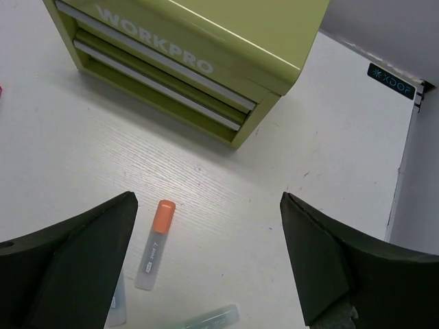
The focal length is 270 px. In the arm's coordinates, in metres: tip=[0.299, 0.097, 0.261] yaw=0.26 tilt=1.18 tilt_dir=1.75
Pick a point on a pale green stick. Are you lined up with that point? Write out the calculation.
Pale green stick: pixel (208, 318)
Spot straight below the gripper: (182, 228)
Offset right in the image ≈ 0.041 m
Offset up in the image ≈ -0.119 m
Image right, in the arm's axes = (cos(yaw), sin(yaw)) = (cos(0.26), sin(0.26)) = (0.966, 0.257)
Image up, in the arm's axes = (-sin(yaw), cos(yaw)) = (-0.257, 0.966)
Move = offset right · image right + offset up · image up = 0.041 · (0.966, 0.257) + (-0.119) · (-0.257, 0.966) = (0.070, -0.104) m
Goal = tip + move = (0.299, 0.097) + (0.070, -0.104) = (0.369, -0.007) m
Distance to move = √(0.070² + (-0.104)²) = 0.125 m
Lined up (within 0.02 m)? 0.125 ≥ 0.02, so no
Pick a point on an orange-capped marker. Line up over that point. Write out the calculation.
Orange-capped marker: pixel (155, 243)
Spot straight below the gripper: (182, 228)
Offset right in the image ≈ -0.035 m
Offset up in the image ≈ -0.021 m
Image right, in the arm's axes = (cos(yaw), sin(yaw)) = (cos(0.26), sin(0.26)) = (0.966, 0.257)
Image up, in the arm's axes = (-sin(yaw), cos(yaw)) = (-0.257, 0.966)
Move = offset right · image right + offset up · image up = -0.035 · (0.966, 0.257) + (-0.021) · (-0.257, 0.966) = (-0.028, -0.029) m
Goal = tip + move = (0.299, 0.097) + (-0.028, -0.029) = (0.271, 0.068) m
Distance to move = √((-0.028)² + (-0.029)²) = 0.040 m
Lined up already (within 0.02 m)? 0.040 ≥ 0.02, so no
